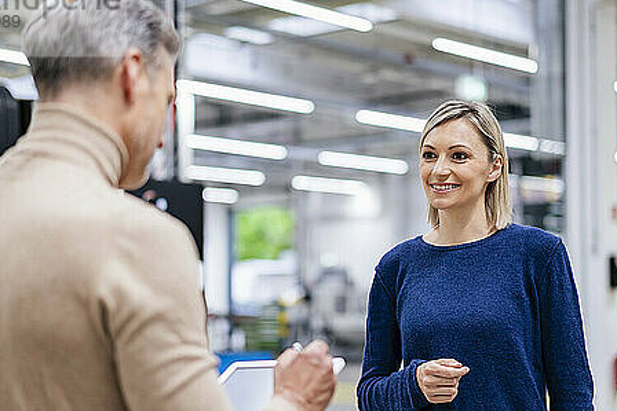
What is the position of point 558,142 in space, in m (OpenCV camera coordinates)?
(2.05, -0.52, 8.35)

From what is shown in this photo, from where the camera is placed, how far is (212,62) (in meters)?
13.2

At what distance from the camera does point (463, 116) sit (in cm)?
201

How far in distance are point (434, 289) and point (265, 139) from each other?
53.8 feet

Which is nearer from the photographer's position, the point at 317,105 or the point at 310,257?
the point at 317,105

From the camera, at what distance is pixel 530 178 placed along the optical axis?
8.32 metres

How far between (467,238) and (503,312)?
0.62ft

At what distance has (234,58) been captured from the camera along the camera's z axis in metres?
13.5

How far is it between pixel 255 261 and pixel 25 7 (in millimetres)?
21488

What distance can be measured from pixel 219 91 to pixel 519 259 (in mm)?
9239

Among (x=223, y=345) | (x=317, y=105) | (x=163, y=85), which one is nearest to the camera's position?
(x=163, y=85)

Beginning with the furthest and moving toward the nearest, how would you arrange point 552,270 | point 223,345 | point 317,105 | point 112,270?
1. point 223,345
2. point 317,105
3. point 552,270
4. point 112,270

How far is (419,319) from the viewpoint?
1915mm

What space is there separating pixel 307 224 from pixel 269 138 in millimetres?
3397

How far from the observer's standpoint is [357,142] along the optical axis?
58.5 feet

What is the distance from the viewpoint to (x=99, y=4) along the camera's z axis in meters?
1.13

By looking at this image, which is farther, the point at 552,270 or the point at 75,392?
the point at 552,270

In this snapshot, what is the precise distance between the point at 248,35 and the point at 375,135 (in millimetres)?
6192

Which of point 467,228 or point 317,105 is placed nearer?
point 467,228

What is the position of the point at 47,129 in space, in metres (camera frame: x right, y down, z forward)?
(-0.28, -0.08, 1.10)

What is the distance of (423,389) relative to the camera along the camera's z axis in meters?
1.81

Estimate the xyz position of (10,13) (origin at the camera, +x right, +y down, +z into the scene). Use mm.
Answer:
(-1025, -662, 3563)

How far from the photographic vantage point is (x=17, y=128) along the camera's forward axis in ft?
8.87
